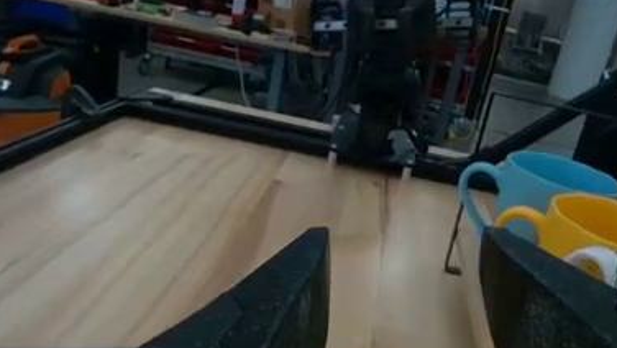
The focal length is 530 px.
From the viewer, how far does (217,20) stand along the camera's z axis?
121.40 inches

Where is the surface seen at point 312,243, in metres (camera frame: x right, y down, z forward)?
(0.001, 0.013, 0.097)

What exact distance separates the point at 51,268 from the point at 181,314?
0.110 metres

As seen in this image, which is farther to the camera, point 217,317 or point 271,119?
point 271,119

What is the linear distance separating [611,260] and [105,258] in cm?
36.7

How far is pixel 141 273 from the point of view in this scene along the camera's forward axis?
43.4cm

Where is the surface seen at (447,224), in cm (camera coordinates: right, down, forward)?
(16.5, 6.0, 61.9)

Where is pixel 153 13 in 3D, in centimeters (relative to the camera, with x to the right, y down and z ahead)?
(-83.3, -87.0, 297.5)

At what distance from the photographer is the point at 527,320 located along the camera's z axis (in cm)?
8.1

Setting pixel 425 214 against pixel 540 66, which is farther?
pixel 540 66

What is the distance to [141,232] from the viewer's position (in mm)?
492

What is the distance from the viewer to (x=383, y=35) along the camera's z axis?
0.571 metres

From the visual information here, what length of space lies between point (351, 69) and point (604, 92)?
353 mm

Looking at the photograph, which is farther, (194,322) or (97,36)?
(97,36)

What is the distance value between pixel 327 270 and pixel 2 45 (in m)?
2.456

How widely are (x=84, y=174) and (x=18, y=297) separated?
0.221 metres

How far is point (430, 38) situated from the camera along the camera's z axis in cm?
56.6

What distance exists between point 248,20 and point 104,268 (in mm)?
2885

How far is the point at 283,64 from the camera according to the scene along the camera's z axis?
124.70 inches

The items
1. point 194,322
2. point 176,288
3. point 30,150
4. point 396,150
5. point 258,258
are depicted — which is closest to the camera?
point 194,322

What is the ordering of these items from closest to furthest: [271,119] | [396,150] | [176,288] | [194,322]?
[194,322] < [176,288] < [396,150] < [271,119]

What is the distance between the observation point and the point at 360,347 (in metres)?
0.387

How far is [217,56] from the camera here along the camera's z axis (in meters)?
4.296
